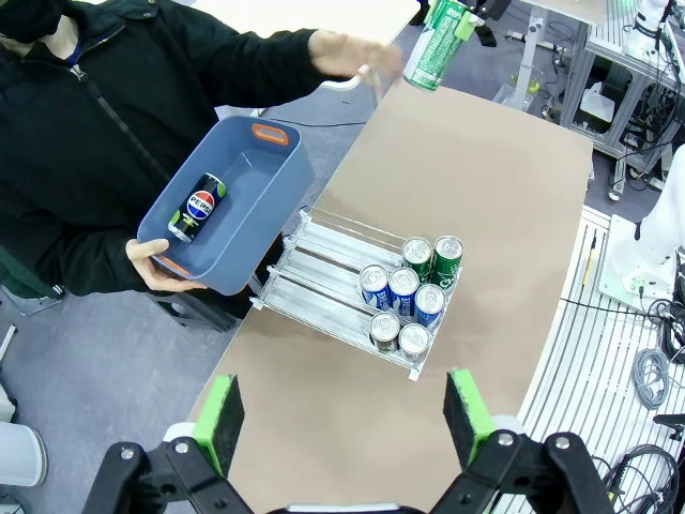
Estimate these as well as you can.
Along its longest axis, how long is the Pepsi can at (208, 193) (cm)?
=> ~12.5 cm
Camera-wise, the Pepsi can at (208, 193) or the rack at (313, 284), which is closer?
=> the Pepsi can
